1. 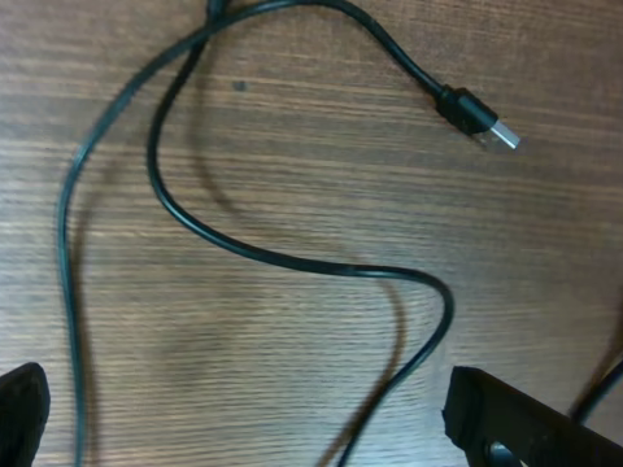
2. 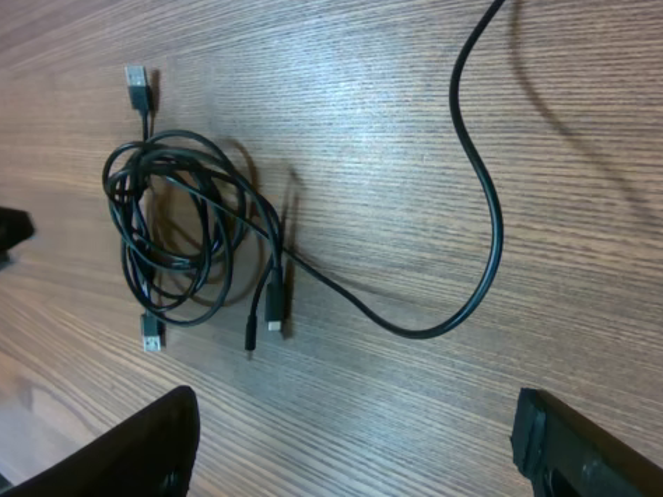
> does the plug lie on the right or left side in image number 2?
left
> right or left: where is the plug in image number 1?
right
